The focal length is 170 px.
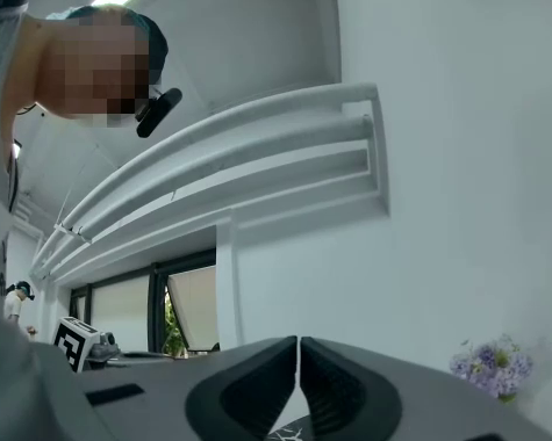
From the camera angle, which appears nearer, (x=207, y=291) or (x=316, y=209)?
(x=316, y=209)

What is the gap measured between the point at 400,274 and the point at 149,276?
1.987 m

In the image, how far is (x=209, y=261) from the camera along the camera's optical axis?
131.2 centimetres

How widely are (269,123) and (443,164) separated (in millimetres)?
1427

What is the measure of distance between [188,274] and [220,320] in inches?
31.88

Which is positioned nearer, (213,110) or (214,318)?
(214,318)

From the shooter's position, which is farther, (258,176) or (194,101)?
(194,101)

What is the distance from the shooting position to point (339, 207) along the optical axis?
3.266ft

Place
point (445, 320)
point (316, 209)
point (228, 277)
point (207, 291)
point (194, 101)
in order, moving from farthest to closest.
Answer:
point (194, 101)
point (207, 291)
point (316, 209)
point (228, 277)
point (445, 320)

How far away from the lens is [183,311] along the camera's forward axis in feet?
4.586

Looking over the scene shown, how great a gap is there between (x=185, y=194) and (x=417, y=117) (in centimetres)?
135.6

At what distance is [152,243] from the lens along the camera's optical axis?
49.61 inches

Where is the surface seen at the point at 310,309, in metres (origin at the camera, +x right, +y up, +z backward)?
(0.163, -0.430, -0.760)

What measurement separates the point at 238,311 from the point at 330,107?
174.1 centimetres

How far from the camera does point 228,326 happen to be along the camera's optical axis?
780 millimetres

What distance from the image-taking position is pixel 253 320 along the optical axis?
80.6 cm

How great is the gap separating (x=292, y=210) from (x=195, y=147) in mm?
1283

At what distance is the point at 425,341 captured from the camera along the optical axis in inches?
19.95

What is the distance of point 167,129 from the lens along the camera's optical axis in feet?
6.333

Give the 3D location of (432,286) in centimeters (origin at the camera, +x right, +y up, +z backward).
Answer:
(64.7, -25.5, -51.5)

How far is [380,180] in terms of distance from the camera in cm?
90.7

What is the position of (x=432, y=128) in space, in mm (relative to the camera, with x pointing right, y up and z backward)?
(478, 318, -401)

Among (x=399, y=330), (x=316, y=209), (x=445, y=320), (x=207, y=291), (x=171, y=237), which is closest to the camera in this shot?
(x=445, y=320)
